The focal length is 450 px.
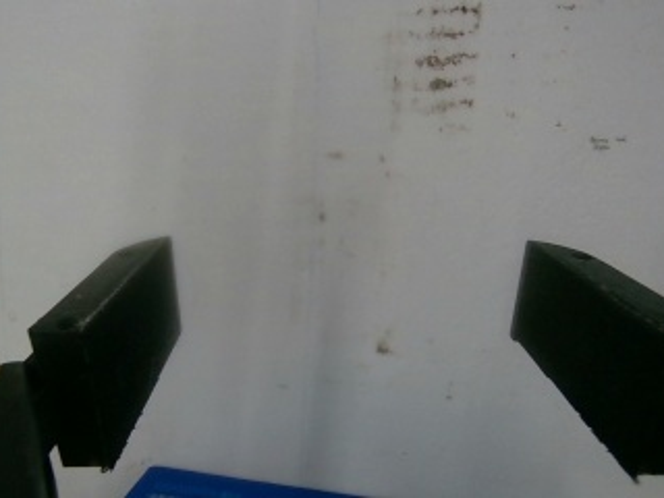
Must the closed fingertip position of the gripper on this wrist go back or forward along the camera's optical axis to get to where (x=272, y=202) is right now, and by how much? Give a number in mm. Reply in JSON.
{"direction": "forward", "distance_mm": 115}

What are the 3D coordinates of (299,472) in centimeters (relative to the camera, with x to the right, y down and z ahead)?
(-1.8, 12.2, 24.5)

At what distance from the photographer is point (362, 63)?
0.219 metres

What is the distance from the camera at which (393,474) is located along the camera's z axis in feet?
0.796

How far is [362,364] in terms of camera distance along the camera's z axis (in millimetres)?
236

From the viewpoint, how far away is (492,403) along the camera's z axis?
0.772 ft

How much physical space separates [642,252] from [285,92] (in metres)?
0.188

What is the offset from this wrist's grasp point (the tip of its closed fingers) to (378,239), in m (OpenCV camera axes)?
(0.021, -0.011, 0.115)

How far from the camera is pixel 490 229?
225 millimetres

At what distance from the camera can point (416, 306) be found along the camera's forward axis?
0.231 meters

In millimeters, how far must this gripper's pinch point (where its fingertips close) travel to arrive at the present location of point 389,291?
121

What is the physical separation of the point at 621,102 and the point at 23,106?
0.984ft

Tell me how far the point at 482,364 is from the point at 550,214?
0.081 meters

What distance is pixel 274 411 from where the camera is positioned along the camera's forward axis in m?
0.241

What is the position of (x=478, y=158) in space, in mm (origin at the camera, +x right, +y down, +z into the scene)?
(70, -44, 222)

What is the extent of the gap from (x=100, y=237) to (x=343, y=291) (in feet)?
0.440

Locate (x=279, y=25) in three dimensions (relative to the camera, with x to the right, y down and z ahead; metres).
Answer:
(-0.026, -0.110, 0.218)

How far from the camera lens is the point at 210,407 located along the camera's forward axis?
243 mm

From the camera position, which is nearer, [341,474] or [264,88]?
[264,88]

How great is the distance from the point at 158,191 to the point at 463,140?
15.6cm

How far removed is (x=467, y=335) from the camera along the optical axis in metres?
0.232

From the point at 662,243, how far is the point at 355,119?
0.515 feet

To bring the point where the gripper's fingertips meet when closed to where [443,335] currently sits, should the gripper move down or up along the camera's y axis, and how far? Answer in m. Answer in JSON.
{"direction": "down", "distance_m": 0.037}

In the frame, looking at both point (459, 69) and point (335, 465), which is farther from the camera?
point (335, 465)
